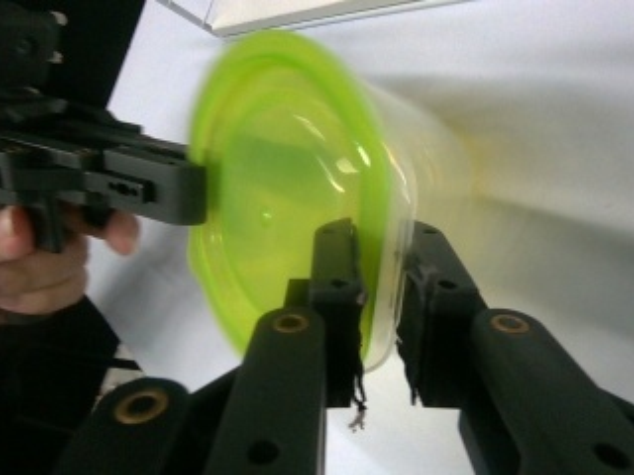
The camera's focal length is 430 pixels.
- 3D distance between the spot at <119, 127> and the spot at <613, 272> (mm): 216
- measured depth of the spot at <119, 127> (mm): 216
- range offset the spot at <379, 377> behind the spot at <339, 295> (mm): 92
- the spot at <613, 272> distance to camera (mm): 120
- the spot at <551, 284> distance from lens (mm): 131
- the spot at <195, 216> depth (from camera) (mm): 169
- 3D distance between the spot at <551, 284> and the spot at <339, 295> (mm): 89
